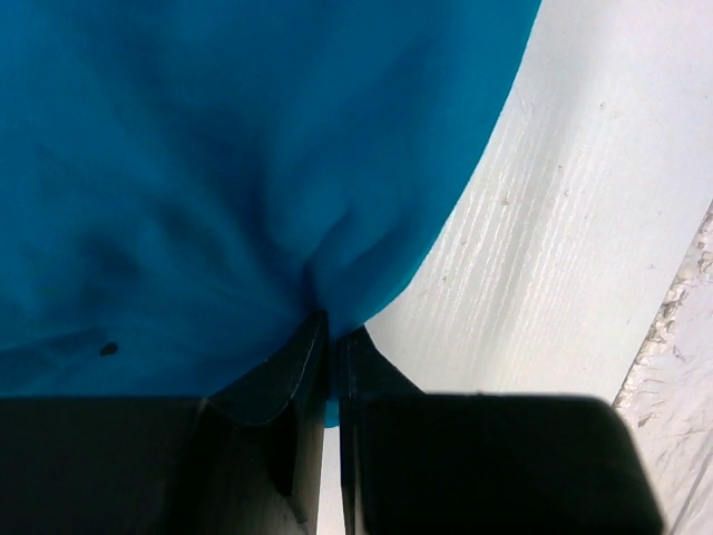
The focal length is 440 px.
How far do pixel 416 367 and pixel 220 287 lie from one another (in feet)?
0.276

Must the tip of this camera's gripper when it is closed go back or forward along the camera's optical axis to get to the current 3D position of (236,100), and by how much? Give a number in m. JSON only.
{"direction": "back", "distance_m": 0.024}

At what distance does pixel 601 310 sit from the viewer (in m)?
0.196

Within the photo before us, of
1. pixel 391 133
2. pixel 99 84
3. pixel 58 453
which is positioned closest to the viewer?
pixel 58 453

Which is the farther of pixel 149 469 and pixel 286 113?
pixel 286 113

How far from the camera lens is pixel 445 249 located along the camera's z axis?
0.160 m

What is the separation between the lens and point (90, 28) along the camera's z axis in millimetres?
111

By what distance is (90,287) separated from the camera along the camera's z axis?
0.130 metres

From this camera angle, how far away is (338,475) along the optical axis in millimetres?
184

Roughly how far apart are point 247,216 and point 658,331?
0.205 m

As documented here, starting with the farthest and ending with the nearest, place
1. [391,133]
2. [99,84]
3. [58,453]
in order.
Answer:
[391,133], [99,84], [58,453]

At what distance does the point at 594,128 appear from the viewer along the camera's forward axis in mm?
160

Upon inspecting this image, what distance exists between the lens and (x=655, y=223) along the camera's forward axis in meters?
0.186

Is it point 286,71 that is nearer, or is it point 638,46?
point 286,71

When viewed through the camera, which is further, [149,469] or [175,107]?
[175,107]

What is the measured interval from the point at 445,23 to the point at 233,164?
0.076 meters

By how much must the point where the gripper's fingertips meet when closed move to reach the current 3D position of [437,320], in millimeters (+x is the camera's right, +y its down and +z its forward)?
(39, 1, 21)

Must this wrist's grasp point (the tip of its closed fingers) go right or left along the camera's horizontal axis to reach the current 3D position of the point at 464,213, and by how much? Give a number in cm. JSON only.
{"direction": "right", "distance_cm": 4.6}

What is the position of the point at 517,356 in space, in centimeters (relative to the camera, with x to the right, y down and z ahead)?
(7.3, 3.6, 19.0)

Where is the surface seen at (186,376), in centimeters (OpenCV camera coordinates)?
(-5.6, 3.4, 14.6)

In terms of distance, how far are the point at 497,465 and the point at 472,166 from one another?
5.19 inches

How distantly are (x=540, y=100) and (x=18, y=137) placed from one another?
159 mm

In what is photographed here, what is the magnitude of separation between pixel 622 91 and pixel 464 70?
2.69 inches

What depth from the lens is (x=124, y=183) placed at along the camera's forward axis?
0.124m

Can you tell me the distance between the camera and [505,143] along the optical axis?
0.151 m

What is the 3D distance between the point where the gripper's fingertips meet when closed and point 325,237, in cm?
3.0

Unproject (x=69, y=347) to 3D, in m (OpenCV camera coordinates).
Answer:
(-0.089, 0.023, 0.135)
